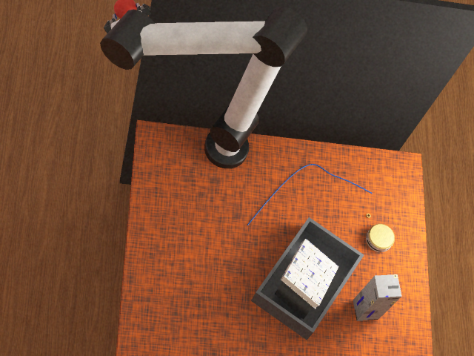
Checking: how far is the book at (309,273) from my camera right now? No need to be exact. 9 feet
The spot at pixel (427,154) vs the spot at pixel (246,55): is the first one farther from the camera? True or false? true
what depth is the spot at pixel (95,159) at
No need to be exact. 13 feet
